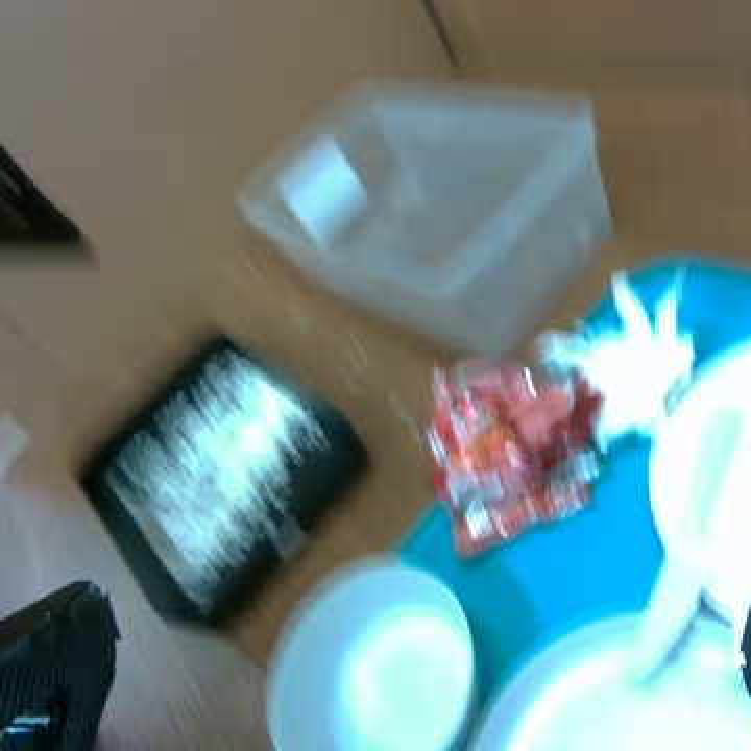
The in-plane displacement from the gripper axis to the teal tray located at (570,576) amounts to 0.08 meters to the right and 0.19 meters down.
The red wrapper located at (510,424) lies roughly 0.34 meters from the fingertips.
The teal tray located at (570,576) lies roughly 0.31 meters from the fingertips.
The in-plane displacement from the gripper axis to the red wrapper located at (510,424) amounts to 0.05 meters to the right and 0.14 meters down.
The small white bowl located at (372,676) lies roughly 0.33 meters from the fingertips.
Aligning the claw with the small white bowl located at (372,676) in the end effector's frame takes 0.03 meters to the left and 0.25 meters down.
